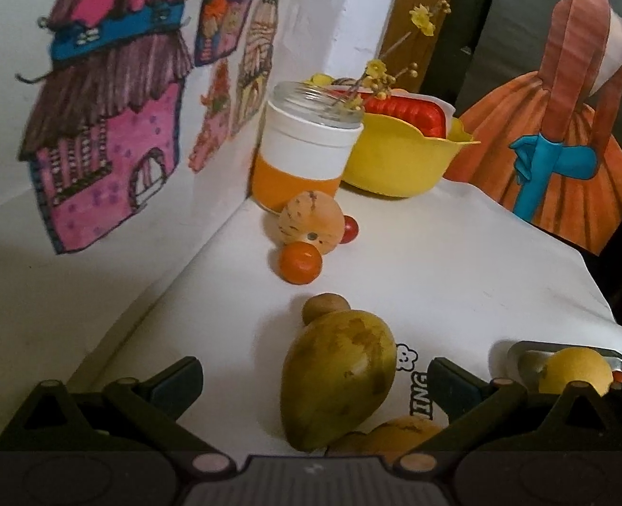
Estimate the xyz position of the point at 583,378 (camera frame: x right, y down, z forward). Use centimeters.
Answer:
(17.9, 7.9, 16.9)

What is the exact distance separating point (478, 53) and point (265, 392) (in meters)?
0.75

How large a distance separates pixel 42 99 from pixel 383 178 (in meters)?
0.33

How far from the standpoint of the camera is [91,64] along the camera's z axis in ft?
0.27

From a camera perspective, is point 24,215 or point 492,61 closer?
point 24,215

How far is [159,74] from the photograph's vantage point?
0.11 meters

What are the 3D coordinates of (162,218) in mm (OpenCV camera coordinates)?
(-70, -17, 156)

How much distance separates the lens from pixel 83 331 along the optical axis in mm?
115

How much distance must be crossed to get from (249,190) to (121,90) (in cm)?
22.5

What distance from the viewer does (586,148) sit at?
0.64 m

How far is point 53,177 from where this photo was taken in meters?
0.09

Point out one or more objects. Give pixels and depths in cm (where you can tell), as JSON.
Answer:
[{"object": "metal tray", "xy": [516, 356], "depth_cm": 22.5}, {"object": "small brown fruit", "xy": [326, 307]}, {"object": "yellow fruit", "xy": [576, 371], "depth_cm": 17.5}, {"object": "green mango", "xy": [338, 380], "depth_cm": 13.9}]

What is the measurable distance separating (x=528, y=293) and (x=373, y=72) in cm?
27.4

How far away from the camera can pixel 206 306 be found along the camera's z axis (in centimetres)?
20.8

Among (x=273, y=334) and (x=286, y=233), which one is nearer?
(x=273, y=334)

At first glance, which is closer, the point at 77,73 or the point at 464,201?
the point at 77,73

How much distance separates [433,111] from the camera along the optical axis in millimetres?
343

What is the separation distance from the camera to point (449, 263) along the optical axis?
0.33m
